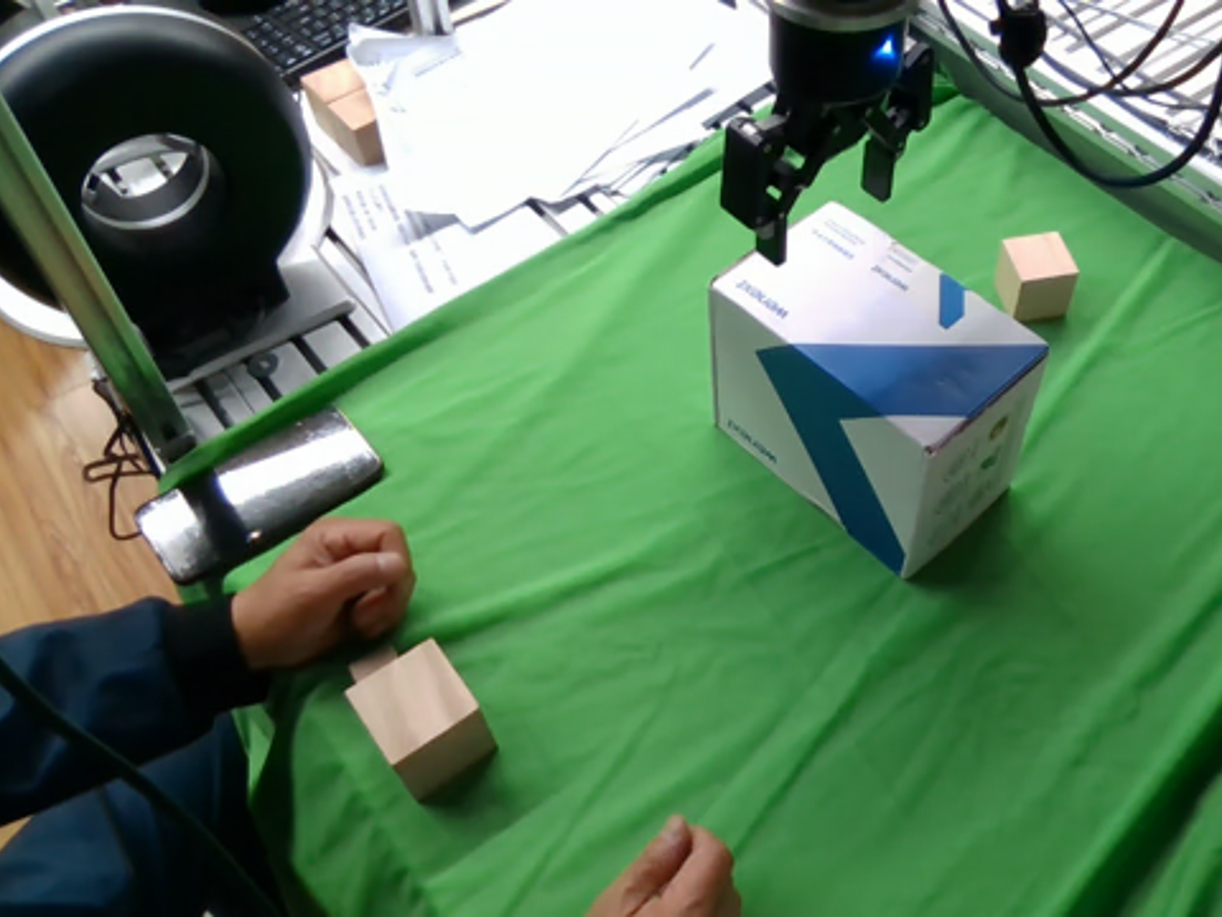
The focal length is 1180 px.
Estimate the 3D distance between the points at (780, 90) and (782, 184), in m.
0.054
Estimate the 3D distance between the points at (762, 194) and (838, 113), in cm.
6.3
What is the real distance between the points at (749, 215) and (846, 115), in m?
0.080
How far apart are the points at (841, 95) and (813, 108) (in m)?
0.025
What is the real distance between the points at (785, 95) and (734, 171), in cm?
5.0
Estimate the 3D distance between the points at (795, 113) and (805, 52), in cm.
3.9
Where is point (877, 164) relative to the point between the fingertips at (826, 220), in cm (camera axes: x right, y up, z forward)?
3.2, 3.6, 0.1
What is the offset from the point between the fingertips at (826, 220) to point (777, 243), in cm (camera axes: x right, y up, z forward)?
-3.0, -2.1, -3.7
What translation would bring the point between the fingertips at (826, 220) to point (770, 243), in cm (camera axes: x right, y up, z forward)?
-3.5, -2.1, -3.6
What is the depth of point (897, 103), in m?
0.734
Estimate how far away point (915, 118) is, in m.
0.725
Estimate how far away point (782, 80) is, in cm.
64.1
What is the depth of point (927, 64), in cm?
69.6
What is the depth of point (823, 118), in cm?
66.2
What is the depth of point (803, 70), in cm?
62.5
